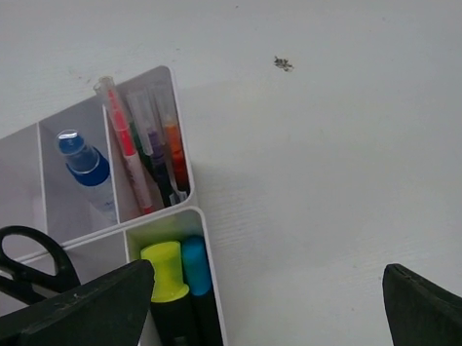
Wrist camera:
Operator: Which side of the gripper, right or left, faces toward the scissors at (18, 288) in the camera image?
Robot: Left
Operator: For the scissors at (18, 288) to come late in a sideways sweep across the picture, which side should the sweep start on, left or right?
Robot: Right
